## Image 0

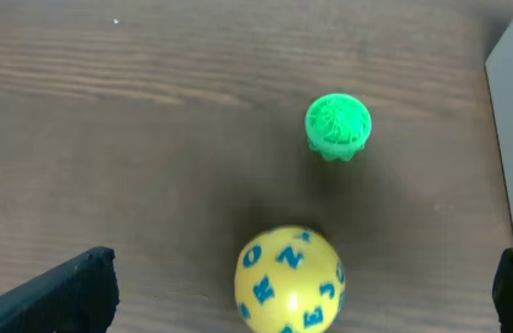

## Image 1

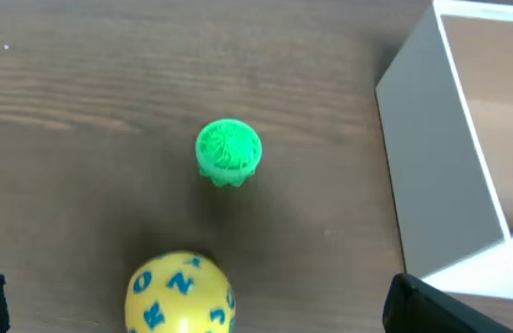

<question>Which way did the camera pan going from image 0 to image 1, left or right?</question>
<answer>right</answer>
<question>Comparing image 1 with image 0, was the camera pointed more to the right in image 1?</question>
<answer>yes</answer>
